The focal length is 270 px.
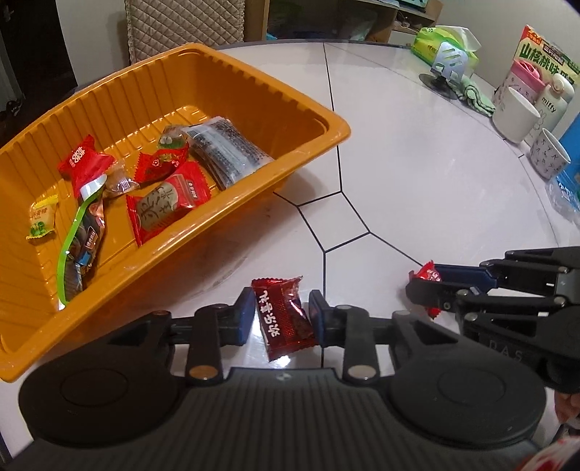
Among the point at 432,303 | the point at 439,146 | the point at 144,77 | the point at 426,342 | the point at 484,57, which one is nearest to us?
the point at 426,342

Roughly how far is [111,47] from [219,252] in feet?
4.05

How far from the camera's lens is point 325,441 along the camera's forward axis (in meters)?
0.04

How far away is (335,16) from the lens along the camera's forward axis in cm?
105.6

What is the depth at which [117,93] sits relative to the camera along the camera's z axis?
0.20 meters

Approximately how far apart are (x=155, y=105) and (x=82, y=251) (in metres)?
0.18

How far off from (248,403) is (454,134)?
41.3 cm

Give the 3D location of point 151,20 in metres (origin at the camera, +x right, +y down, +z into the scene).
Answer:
(-0.448, -0.712, 0.625)

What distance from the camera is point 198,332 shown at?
3.13 inches

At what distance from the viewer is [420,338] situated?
0.257ft

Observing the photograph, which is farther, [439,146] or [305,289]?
[439,146]

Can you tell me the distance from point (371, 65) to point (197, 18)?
70.9 centimetres

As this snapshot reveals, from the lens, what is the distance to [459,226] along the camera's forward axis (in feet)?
0.76

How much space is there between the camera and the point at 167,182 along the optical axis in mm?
171

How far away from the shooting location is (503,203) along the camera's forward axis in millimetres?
263

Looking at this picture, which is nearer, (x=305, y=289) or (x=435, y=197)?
(x=305, y=289)

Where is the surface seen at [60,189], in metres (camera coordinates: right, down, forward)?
(-0.220, -0.040, 0.197)

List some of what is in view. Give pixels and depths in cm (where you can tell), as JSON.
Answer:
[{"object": "white bottle", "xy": [552, 105]}, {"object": "snack box", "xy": [544, 54]}, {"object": "green tissue pack", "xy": [447, 37], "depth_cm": 40.7}, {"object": "dark red snack packet", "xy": [284, 319], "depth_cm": 14.3}, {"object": "phone stand", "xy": [447, 65], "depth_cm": 35.1}, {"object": "green cloth", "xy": [478, 98], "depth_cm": 37.0}]
